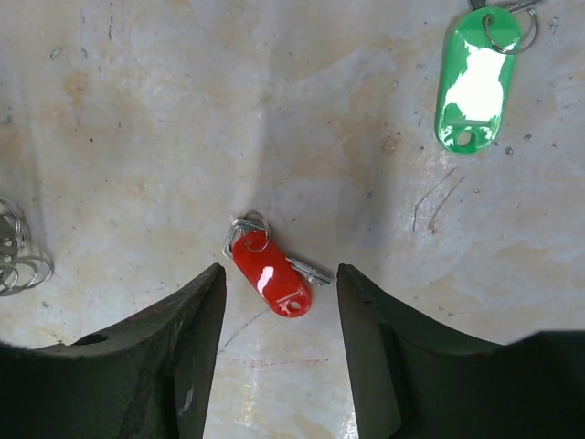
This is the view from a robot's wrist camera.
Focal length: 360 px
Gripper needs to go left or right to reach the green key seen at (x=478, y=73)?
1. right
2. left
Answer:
1.
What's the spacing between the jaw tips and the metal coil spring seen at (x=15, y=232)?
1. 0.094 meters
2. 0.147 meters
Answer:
2.
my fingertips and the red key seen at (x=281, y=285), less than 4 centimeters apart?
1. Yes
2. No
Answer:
1.
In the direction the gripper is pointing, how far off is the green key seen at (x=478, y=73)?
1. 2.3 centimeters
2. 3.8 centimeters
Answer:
2.
